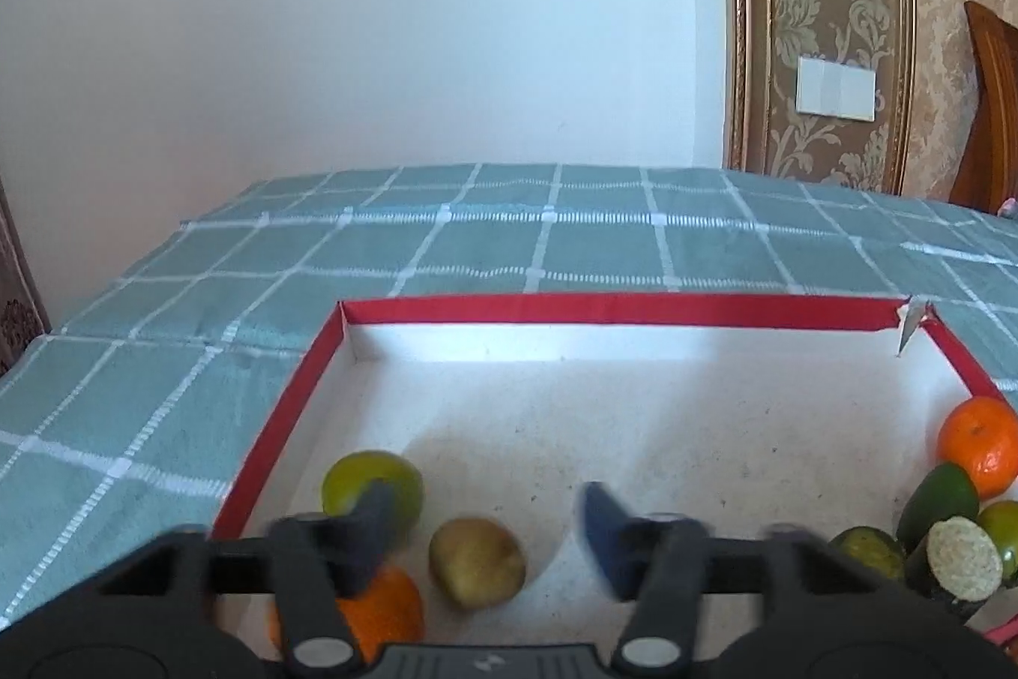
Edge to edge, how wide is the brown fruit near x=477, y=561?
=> 1.1 inches
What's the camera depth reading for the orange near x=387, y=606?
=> 5.3 inches
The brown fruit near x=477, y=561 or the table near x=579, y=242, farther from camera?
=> the table
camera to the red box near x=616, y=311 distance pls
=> 10.5 inches
